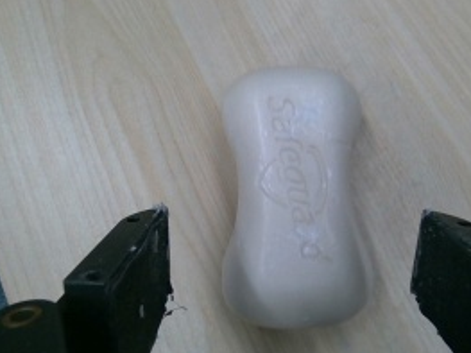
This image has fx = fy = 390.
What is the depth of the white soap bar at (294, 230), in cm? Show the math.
Physical size ≈ 8.7 cm
Endpoints: (294, 68), (294, 327)
Apparent size = 327 − 68 = 259 px
Distance from the camera = focal length × physical size / apparent size = 390 × 8.7 / 259 = 13.1 cm
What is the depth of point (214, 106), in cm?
16.4
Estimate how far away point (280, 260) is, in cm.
12.4
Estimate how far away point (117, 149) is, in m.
0.16
